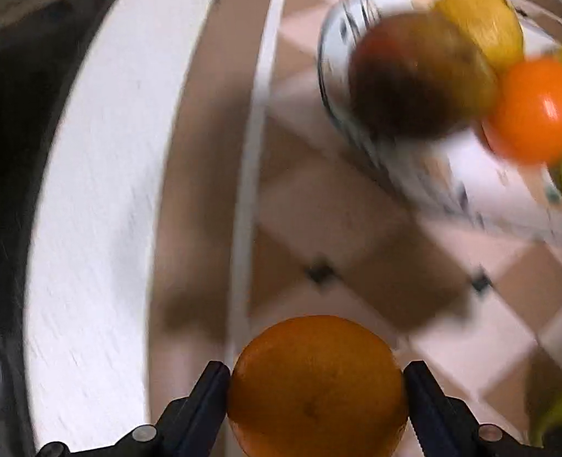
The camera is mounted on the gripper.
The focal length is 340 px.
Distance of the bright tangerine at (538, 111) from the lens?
10.9 cm.

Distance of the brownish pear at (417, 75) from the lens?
10.6 cm.

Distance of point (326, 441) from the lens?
8.4 cm.

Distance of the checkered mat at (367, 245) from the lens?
15.6 cm.

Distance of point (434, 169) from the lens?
15.3 cm.

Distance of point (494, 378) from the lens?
13.9 cm.

